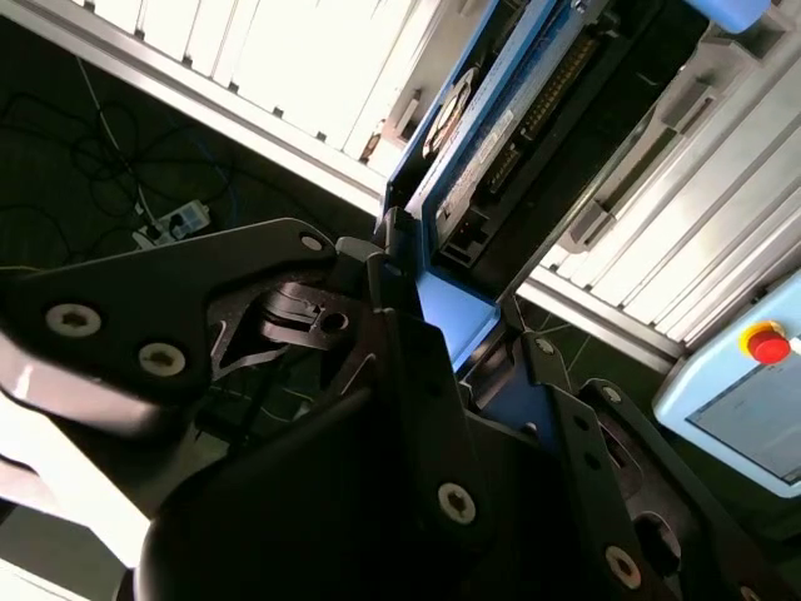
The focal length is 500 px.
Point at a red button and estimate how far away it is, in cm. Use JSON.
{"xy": [769, 347], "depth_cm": 42.1}
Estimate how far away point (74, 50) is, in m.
0.391
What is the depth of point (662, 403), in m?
0.486
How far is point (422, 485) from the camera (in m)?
0.065
